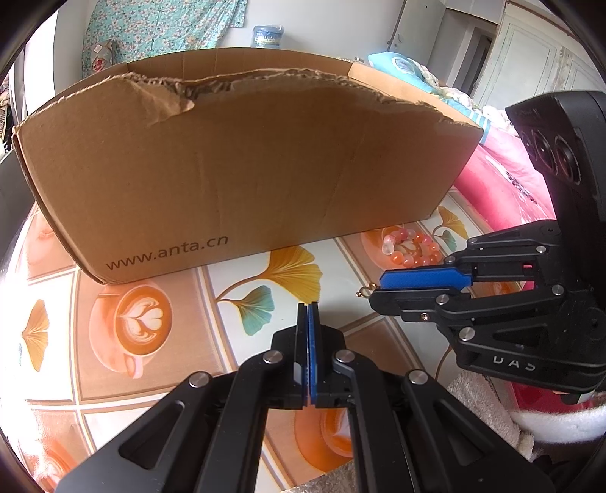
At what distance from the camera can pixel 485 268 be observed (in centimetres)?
11.3

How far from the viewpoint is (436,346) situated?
0.132 m

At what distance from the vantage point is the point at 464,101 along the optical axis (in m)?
0.627

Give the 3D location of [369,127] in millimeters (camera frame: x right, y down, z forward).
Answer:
(31, -61, 95)

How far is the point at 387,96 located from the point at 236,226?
0.099m

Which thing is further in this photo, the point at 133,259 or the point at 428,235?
the point at 428,235

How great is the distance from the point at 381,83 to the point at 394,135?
0.180m

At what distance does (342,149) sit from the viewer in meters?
0.102

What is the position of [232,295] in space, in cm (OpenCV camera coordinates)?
(-4.0, 2.2, 12.6)

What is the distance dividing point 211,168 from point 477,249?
0.160 metres

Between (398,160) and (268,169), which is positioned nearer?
(268,169)

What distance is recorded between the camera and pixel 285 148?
9.0 centimetres

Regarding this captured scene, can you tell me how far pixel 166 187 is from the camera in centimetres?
8.1

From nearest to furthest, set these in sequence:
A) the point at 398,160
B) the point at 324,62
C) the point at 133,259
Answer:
the point at 133,259
the point at 398,160
the point at 324,62

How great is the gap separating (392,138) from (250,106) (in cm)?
7.8

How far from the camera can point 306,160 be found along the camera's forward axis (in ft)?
0.330

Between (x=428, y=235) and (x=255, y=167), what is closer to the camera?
(x=255, y=167)

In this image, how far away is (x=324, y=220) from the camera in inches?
5.80

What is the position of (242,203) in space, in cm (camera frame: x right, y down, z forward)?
(-2.9, -2.5, 10.7)

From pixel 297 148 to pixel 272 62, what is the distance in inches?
8.68

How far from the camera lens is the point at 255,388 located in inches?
2.55

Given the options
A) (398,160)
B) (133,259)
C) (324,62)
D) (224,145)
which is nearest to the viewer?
(224,145)

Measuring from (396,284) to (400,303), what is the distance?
0.022 m
